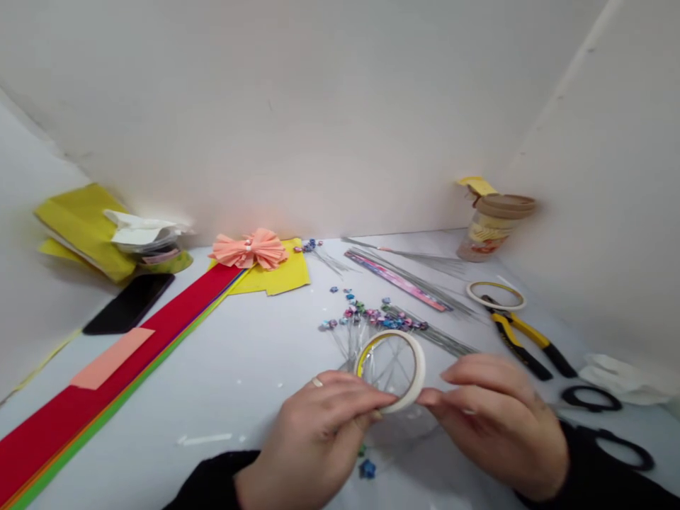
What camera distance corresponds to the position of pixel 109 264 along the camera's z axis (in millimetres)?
398

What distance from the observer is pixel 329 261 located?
0.498 m

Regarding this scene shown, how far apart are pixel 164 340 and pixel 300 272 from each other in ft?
0.835

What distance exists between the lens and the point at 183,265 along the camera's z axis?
49.5 centimetres

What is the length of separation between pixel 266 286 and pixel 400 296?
0.256m

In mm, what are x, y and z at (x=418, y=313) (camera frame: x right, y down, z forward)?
(131, 130, 374)

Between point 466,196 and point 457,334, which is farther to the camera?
point 466,196

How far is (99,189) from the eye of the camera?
0.402 metres

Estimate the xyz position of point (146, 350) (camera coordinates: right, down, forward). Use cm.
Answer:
(-27.7, 18.2, 31.8)

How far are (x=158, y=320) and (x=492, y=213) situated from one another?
61.6 cm

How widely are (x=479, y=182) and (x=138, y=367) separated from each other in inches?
27.68

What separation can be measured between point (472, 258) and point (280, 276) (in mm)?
413

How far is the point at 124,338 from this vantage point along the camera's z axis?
334 mm

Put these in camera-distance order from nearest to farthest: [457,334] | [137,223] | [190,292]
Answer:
[457,334] < [190,292] < [137,223]

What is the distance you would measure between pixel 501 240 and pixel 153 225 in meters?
0.706

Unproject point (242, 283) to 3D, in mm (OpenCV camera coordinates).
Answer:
(-194, 76, 441)

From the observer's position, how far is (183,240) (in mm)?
510

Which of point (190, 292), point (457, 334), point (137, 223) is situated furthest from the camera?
point (137, 223)

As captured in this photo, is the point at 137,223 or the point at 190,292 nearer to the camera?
the point at 190,292

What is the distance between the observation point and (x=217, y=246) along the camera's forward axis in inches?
17.19

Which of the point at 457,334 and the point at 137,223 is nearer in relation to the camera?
the point at 457,334

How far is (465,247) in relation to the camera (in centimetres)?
48.3

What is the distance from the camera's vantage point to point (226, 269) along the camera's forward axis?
1.533 feet
